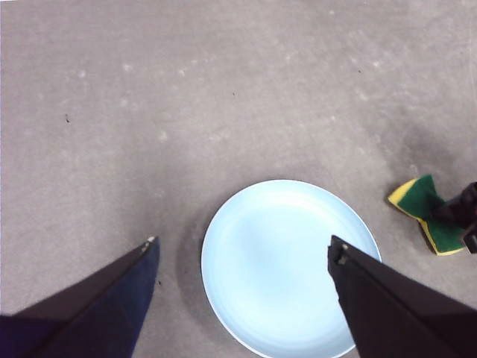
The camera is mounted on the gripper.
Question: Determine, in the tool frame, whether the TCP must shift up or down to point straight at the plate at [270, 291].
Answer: Down.

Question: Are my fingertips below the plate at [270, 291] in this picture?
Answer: No.

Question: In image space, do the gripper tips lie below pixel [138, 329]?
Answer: No.

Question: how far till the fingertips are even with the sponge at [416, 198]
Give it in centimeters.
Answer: 28.8 cm.

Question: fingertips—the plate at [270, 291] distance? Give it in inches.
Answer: 10.2 in.

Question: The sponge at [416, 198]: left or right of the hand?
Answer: Right.

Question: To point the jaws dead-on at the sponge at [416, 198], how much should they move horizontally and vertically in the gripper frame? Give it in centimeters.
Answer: Right: 22.2 cm, down: 10.4 cm.

